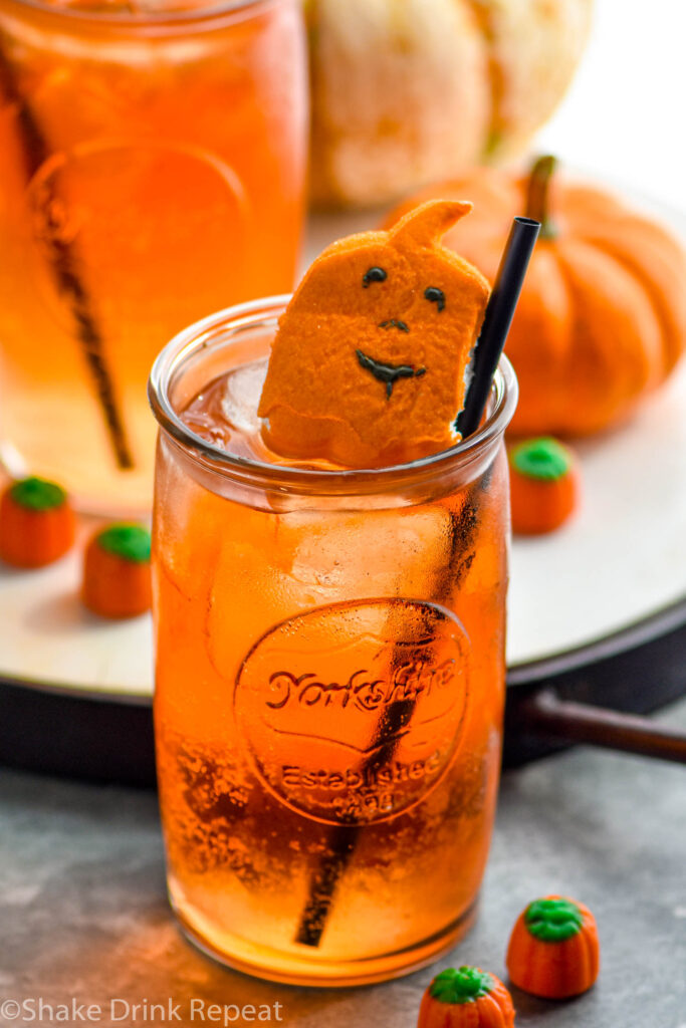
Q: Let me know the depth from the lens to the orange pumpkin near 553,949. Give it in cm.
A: about 46.7cm
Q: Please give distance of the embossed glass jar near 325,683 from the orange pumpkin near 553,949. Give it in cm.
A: about 8.5cm
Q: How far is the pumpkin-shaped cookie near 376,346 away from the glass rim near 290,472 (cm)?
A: about 3.1cm
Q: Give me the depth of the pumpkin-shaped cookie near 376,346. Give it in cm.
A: about 41.7cm
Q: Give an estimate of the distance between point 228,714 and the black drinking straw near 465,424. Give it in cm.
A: about 7.5cm
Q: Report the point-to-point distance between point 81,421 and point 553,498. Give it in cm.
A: about 12.9cm
